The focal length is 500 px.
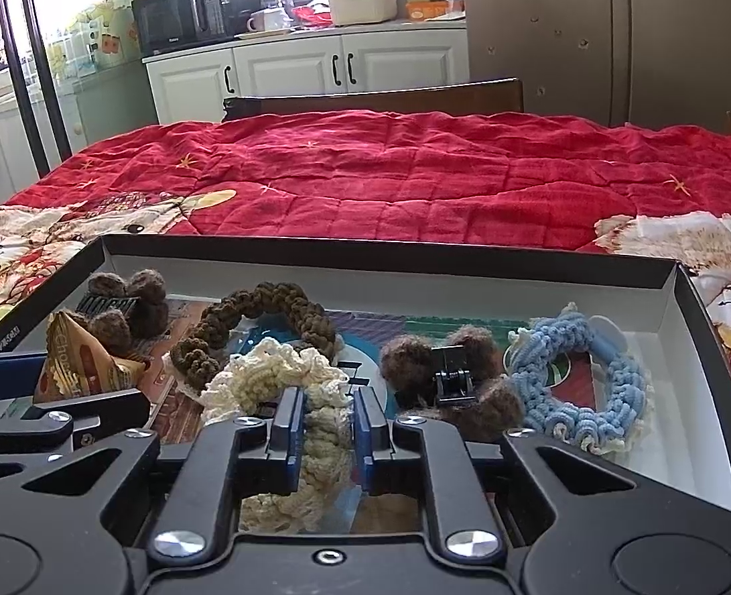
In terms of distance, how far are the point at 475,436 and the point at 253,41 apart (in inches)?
73.49

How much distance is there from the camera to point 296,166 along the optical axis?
1.436ft

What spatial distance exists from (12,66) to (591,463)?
6.568ft

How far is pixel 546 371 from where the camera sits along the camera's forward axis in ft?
0.589

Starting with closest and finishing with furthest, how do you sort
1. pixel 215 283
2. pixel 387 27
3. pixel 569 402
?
pixel 569 402
pixel 215 283
pixel 387 27

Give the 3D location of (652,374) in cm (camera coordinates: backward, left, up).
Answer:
(-18.9, -12.5, -3.4)

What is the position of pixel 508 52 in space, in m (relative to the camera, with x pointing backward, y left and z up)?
(-1.164, -0.387, 0.635)

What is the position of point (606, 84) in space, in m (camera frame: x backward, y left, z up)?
(-1.121, -0.644, 0.547)

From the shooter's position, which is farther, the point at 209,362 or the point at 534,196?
the point at 534,196

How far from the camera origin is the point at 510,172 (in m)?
0.389

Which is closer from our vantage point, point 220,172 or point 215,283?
point 215,283

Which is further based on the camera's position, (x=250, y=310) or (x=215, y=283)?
(x=215, y=283)

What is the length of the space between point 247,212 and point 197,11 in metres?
1.755

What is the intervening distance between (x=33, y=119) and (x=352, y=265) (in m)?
1.850

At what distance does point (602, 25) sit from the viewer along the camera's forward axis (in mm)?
1040

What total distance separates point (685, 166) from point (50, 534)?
49.2cm

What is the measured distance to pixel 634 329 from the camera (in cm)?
20.8

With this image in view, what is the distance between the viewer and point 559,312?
0.218 metres

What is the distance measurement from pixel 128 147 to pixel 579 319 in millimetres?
580

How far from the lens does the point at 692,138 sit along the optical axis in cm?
43.8

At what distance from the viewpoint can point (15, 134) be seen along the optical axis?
1975 millimetres

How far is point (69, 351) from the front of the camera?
6.51 inches

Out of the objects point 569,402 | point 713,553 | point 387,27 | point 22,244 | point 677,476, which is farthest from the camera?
point 387,27
